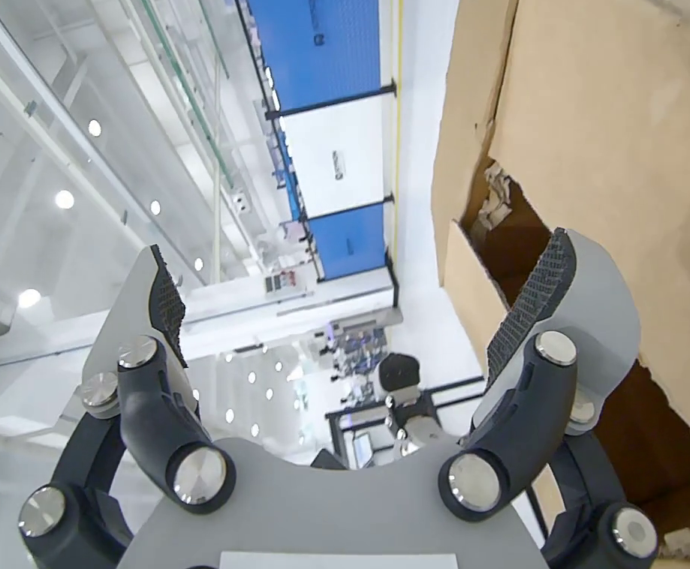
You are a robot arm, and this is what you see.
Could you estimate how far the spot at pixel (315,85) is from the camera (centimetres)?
279.6
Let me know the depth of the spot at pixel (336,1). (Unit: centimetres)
227.7
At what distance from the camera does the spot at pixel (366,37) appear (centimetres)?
253.6
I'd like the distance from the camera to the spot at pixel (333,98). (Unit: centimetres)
293.3
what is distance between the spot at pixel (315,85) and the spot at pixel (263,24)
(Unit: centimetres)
61.9
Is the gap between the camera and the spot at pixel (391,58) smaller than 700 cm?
yep
